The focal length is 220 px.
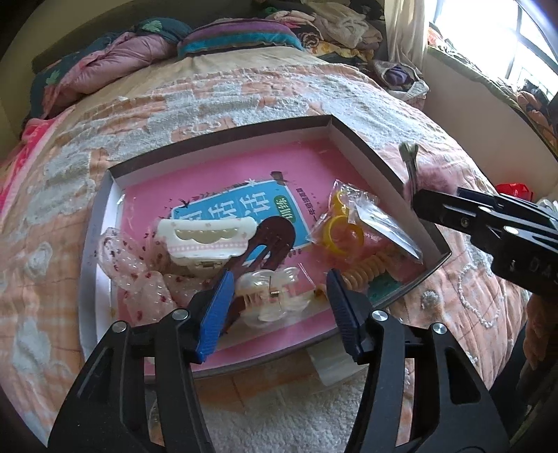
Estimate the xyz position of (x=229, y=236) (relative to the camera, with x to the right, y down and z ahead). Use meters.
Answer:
(-0.036, 0.010, 0.153)

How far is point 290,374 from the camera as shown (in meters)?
0.126

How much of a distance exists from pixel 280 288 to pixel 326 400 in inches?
3.84

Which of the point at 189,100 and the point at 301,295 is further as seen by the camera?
the point at 189,100

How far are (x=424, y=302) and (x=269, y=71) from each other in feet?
1.972

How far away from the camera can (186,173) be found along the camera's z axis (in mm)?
231

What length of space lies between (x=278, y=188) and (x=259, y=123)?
0.089 metres

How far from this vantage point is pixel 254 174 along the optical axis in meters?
0.231

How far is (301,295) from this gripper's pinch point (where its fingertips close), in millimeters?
35

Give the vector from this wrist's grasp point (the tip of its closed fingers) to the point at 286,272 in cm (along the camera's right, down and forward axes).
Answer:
(0.5, -0.1, 1.3)

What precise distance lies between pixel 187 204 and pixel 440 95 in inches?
70.66

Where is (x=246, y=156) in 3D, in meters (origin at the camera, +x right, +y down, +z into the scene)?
(-0.038, -0.079, 0.247)

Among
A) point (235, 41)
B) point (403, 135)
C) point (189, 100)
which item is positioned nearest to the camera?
point (403, 135)

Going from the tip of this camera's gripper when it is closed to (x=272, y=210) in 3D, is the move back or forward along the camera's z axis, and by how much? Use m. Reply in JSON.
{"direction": "forward", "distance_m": 0.069}

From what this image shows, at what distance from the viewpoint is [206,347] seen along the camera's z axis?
68 millimetres

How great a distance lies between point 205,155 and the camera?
0.775 ft

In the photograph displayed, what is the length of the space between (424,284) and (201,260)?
0.643ft

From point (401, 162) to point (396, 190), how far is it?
10.7 cm

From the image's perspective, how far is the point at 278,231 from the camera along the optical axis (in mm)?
165

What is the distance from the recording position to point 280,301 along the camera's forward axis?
5.13 inches

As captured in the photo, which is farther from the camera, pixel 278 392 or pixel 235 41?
pixel 235 41

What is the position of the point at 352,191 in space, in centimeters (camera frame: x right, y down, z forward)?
(7.3, -3.1, 20.2)

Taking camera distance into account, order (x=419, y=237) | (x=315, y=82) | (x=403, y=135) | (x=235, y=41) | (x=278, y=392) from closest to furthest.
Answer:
(x=278, y=392) < (x=419, y=237) < (x=403, y=135) < (x=315, y=82) < (x=235, y=41)

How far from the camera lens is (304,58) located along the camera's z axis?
0.644m

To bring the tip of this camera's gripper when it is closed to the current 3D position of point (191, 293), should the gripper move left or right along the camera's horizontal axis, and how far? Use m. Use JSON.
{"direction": "left", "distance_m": 0.060}

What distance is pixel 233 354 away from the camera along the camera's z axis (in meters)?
0.129

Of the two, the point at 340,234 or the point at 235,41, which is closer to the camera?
the point at 340,234
